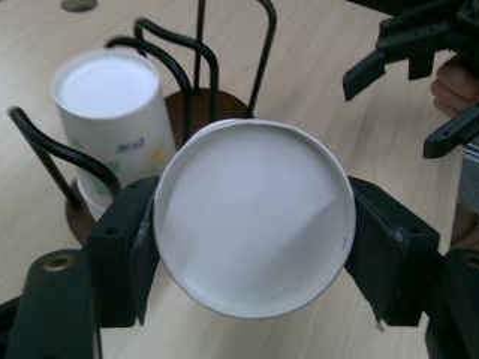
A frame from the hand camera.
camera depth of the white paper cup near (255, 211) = 8.6 centimeters.
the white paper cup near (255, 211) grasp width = 5.1 centimeters.
